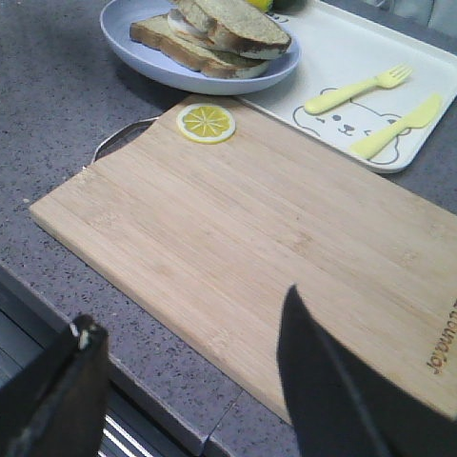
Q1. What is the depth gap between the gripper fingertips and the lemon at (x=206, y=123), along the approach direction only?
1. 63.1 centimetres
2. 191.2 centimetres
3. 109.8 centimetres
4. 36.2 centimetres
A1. 4

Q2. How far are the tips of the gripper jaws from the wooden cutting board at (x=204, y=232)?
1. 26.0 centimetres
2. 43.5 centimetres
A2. 1

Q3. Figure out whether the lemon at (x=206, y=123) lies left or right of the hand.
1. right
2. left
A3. 1

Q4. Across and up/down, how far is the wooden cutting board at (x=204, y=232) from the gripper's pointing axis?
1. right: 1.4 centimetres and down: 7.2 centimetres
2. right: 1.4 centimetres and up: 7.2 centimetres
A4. 1

